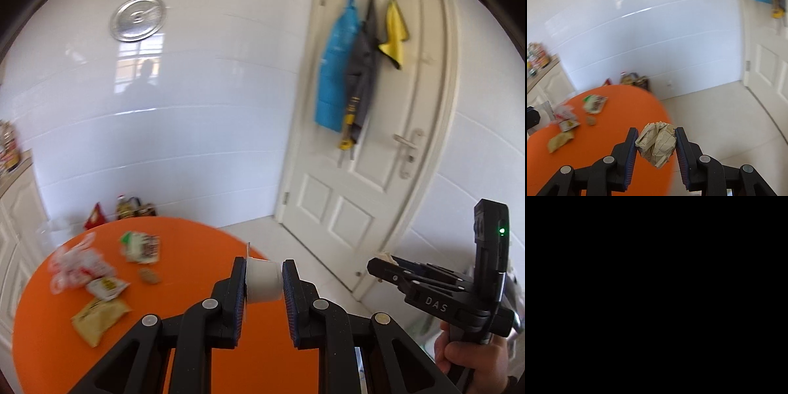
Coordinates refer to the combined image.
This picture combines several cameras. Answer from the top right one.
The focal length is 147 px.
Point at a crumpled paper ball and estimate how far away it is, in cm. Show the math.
Pixel: (656, 144)
Opposite edges: (641, 131), (673, 152)
Size in pixels = √((673 − 641)² + (152 − 131)²) = 38 px
Real size ≈ 3.0 cm
Depth = focal length × real size ÷ size in pixels = 147 × 3.0 ÷ 38 = 11.6 cm
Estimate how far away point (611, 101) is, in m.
0.455
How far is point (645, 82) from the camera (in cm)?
132.2
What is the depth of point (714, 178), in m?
0.060
